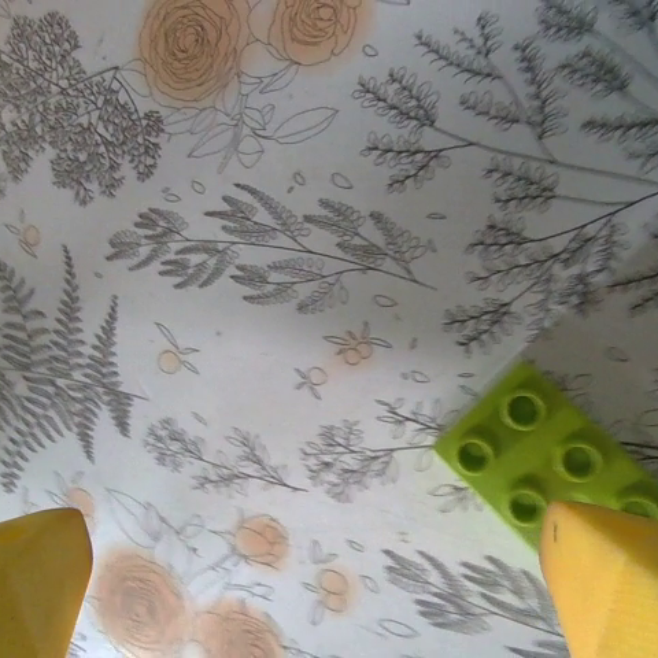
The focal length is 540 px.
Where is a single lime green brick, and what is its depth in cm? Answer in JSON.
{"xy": [532, 453], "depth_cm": 13.8}
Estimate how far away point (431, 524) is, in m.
0.153
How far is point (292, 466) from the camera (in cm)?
16.7
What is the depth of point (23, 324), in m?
0.200
